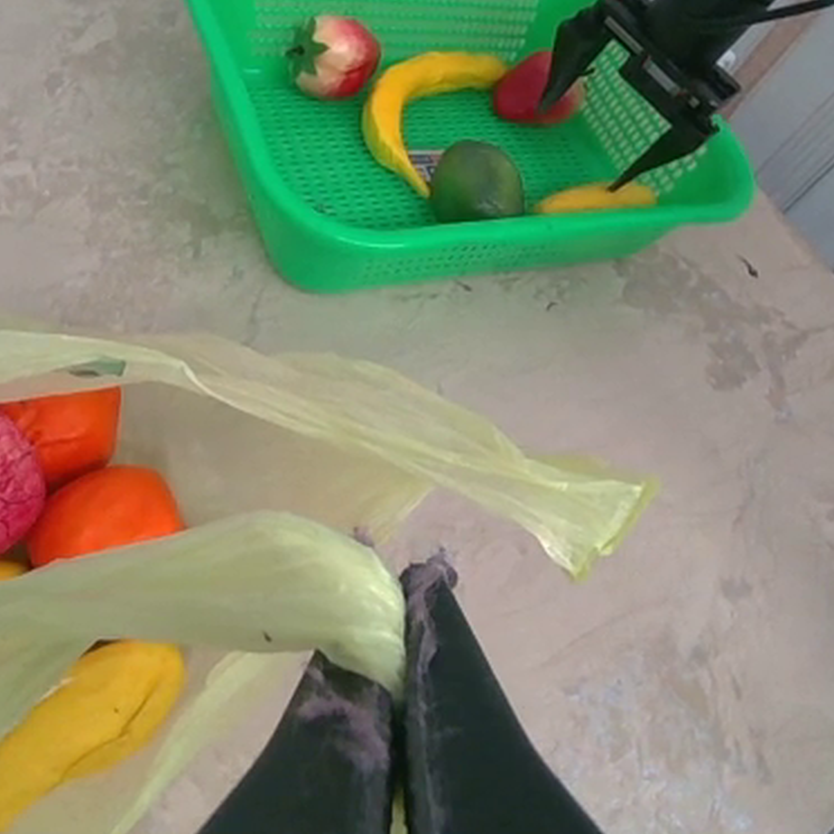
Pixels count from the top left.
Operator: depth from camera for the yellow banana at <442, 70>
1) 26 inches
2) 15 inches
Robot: 1
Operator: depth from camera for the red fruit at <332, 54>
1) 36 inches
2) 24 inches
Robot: 2
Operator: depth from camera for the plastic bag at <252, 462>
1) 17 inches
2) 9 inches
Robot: 1
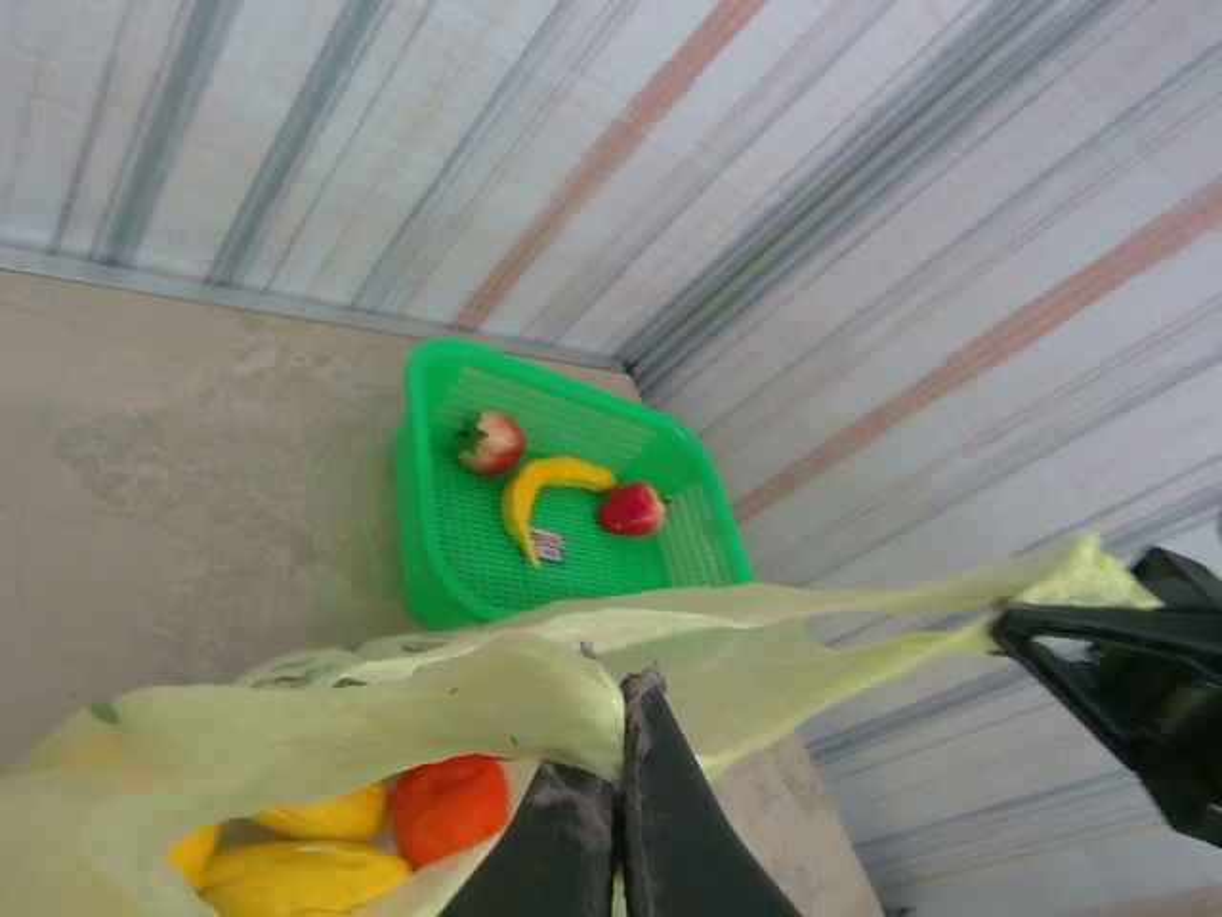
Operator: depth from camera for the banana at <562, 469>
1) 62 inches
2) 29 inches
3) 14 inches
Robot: 2
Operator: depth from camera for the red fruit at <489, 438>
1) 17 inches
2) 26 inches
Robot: 2
